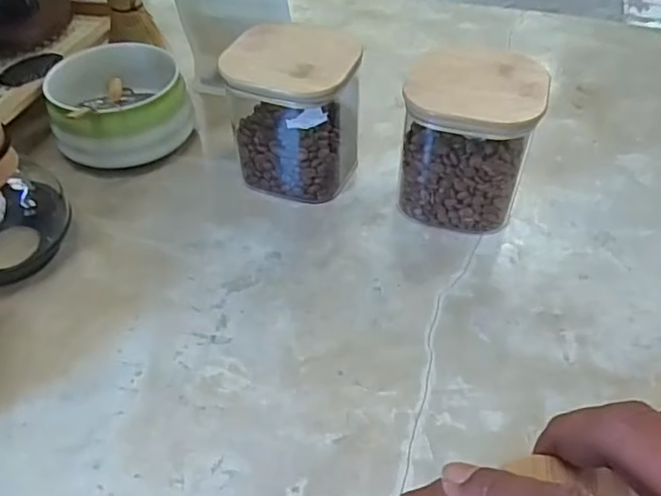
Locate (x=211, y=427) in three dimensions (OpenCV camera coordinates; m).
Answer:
(-0.074, 0.111, 0.359)

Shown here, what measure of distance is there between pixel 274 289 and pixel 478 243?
0.169 m

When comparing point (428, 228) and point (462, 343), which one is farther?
point (428, 228)

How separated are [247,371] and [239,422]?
3.6 centimetres

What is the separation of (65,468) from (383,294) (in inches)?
9.23

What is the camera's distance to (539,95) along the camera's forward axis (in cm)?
41.0

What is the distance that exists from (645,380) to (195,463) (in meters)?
0.293

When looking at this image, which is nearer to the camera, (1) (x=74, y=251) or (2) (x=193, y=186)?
(1) (x=74, y=251)

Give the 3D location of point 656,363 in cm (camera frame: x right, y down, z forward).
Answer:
(21.9, 7.8, 38.8)

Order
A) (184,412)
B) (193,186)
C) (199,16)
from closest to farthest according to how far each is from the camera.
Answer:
(184,412), (193,186), (199,16)

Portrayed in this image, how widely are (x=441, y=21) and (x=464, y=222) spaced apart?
381 millimetres

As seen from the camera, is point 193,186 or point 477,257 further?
point 193,186

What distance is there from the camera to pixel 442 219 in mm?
472

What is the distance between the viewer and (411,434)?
35.4 centimetres

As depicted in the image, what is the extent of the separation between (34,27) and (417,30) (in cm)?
43.4

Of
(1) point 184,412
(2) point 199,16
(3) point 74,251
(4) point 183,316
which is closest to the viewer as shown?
(1) point 184,412

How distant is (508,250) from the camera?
1.509 feet

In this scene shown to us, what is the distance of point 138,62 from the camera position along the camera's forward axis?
558 mm

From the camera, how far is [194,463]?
343 millimetres

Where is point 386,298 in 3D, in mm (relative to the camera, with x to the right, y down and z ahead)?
(41, 37, 426)

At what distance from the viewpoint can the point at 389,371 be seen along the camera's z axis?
0.385 metres

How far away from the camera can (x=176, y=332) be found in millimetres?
407

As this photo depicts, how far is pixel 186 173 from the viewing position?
0.530 meters
